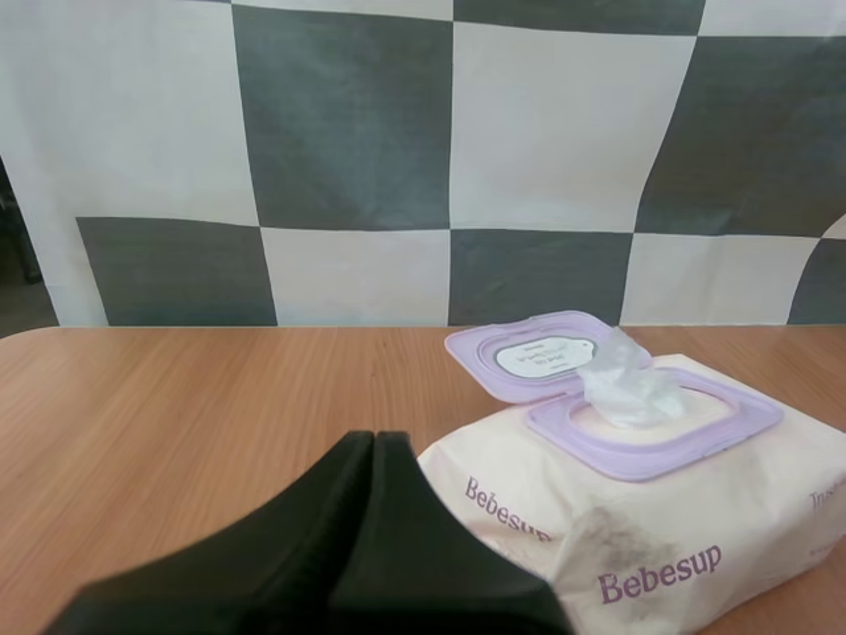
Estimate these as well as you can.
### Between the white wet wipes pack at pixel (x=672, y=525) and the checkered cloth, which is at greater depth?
the checkered cloth

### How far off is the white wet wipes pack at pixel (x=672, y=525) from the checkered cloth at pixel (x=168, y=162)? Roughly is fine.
0.40 m

